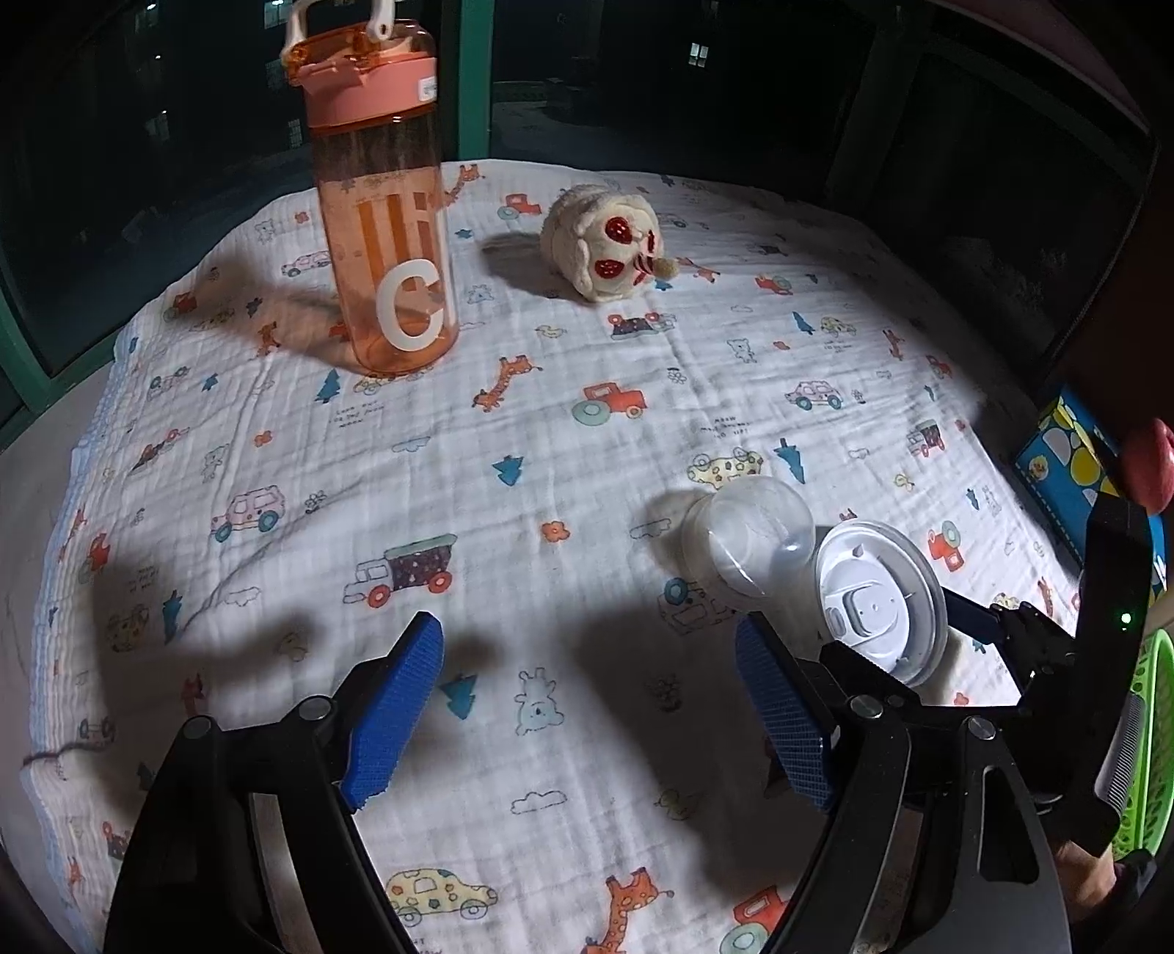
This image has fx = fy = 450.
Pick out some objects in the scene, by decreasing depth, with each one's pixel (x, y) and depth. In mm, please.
white plush toy: [606, 242]; 266 mm
clear plastic cup: [745, 542]; 208 mm

